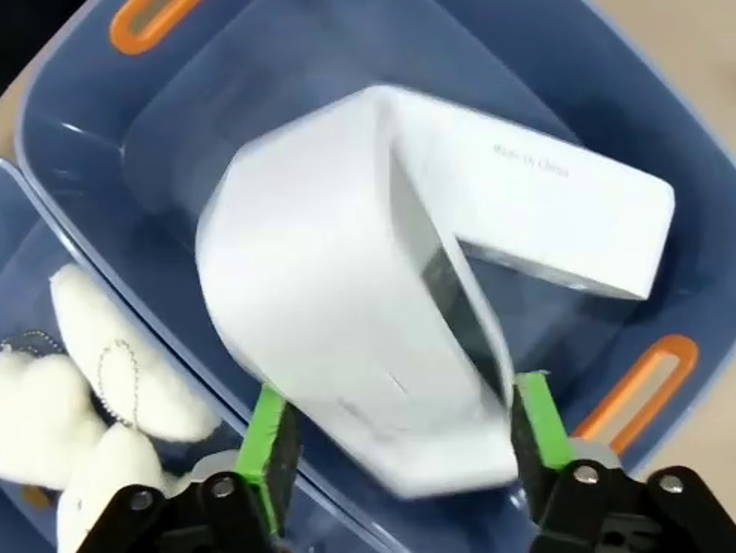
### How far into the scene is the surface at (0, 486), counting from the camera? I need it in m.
0.272 metres

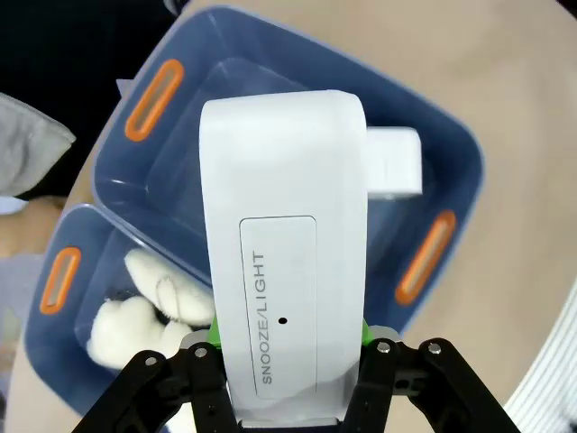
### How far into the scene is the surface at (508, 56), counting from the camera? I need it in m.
0.312 metres

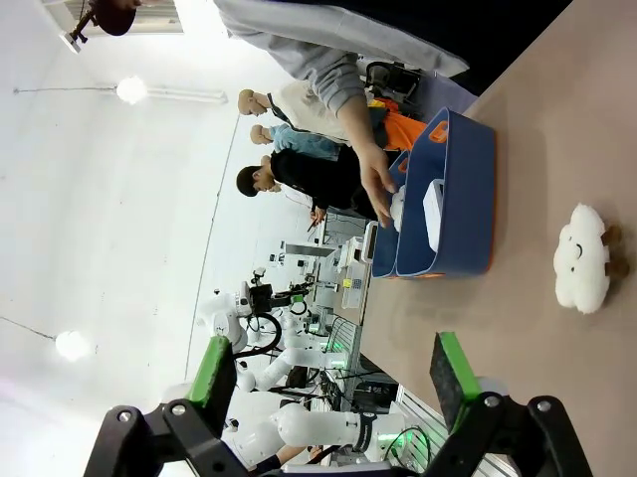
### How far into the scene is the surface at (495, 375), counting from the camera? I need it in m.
0.442 metres

